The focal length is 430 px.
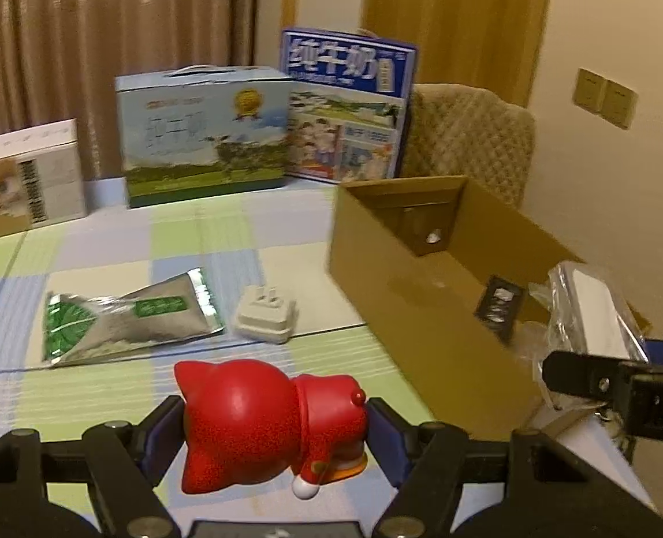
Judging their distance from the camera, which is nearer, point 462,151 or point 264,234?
point 264,234

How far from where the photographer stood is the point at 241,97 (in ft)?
2.046

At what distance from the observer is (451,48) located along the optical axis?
82.9cm

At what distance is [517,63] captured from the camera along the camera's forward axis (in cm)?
90.9

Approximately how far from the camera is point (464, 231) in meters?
0.618

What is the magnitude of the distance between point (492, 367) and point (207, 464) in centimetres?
25.3

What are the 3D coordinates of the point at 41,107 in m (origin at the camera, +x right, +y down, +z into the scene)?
(-0.960, -0.581, 1.156)

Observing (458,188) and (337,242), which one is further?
(458,188)

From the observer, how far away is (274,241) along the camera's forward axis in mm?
616

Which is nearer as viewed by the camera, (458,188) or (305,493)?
(305,493)

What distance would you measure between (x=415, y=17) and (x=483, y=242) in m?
0.501

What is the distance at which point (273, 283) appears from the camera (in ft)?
1.771

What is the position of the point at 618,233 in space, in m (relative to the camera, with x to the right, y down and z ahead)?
(0.646, -0.092, 0.813)

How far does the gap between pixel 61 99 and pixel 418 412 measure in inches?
59.16

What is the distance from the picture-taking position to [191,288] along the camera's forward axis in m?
0.463

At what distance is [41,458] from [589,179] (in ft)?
3.509

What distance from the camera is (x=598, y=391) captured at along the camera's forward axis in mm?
145
